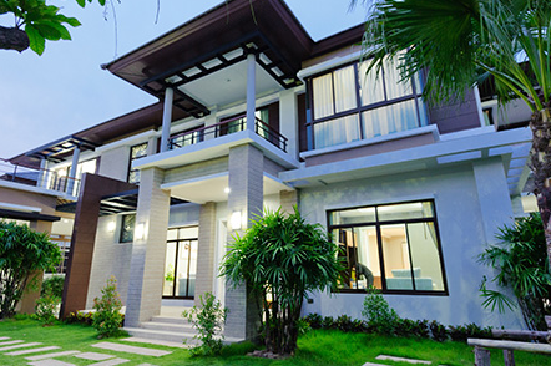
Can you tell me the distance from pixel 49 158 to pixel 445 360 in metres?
16.6

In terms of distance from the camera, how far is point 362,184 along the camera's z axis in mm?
7588

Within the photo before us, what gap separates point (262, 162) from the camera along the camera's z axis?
7054 mm

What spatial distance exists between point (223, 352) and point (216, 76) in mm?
6349

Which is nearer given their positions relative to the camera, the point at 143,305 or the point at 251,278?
the point at 251,278

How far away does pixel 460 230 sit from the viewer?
6489 mm

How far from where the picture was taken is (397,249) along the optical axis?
698cm

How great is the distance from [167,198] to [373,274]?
198 inches

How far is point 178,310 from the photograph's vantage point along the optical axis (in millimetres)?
8709

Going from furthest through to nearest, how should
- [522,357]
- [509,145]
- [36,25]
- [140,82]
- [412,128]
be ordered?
1. [140,82]
2. [412,128]
3. [509,145]
4. [522,357]
5. [36,25]

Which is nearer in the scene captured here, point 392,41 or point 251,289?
point 392,41

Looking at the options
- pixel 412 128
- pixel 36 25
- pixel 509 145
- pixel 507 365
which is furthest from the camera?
pixel 412 128

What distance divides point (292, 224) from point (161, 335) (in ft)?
11.5

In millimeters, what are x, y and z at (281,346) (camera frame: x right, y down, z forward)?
(84, 2605, 5309)

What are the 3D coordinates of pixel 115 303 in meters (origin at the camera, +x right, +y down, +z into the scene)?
(-3.35, 2.51, 6.87)

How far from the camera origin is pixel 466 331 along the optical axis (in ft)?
19.1

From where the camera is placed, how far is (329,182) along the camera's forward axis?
25.7ft

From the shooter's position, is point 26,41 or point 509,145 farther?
point 509,145

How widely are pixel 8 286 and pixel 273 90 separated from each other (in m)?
8.90

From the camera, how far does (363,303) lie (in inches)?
268

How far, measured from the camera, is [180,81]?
28.0 ft

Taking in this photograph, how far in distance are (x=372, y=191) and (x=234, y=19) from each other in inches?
184

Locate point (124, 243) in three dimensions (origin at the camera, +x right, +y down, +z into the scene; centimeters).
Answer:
(-518, 206, 1122)
